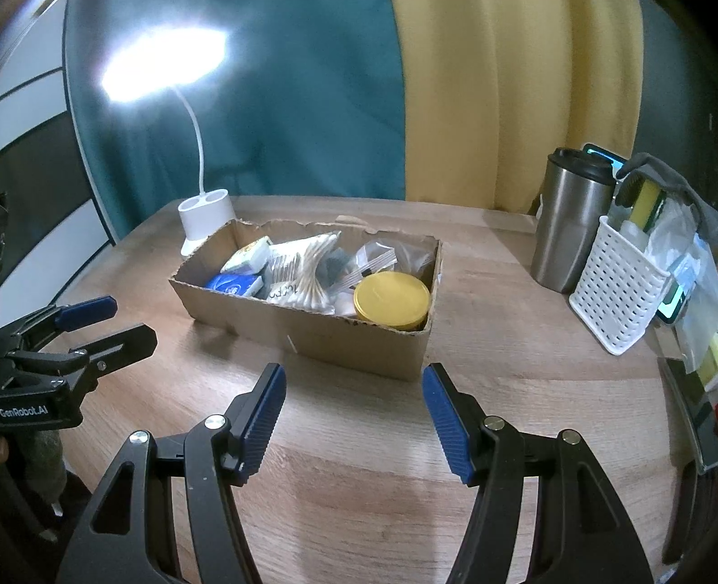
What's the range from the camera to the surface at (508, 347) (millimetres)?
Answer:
~235 millimeters
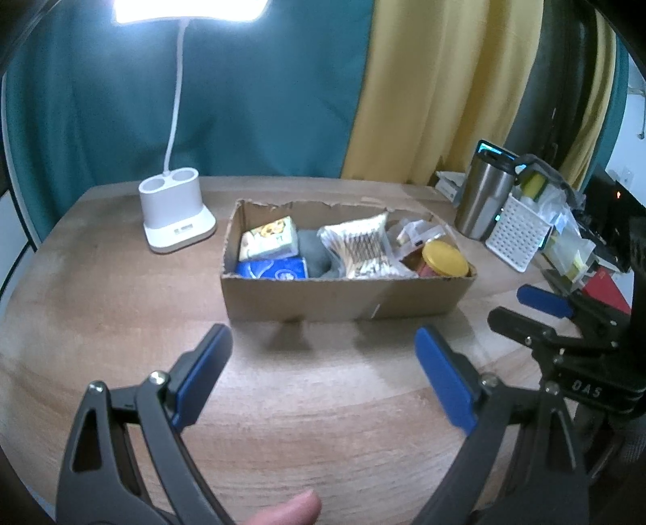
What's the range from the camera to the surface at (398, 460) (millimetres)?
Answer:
~144 millimeters
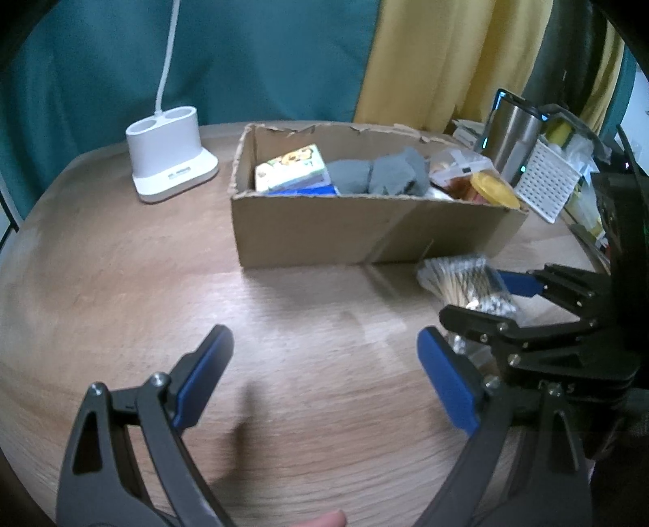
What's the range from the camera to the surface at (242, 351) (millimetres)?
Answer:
~137 millimeters
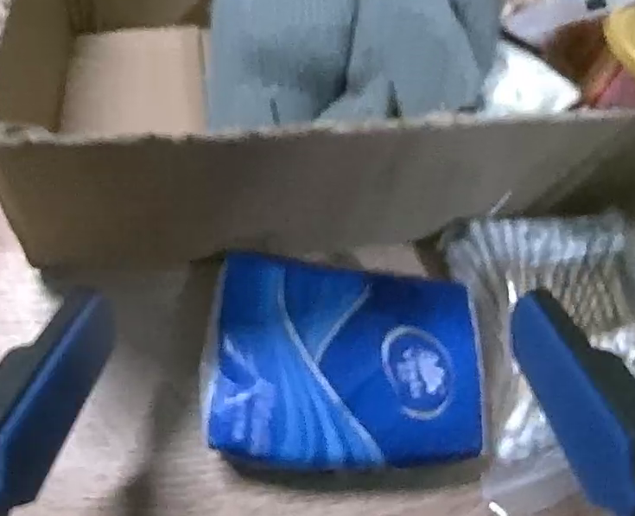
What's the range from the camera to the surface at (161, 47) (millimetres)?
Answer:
~192 millimeters
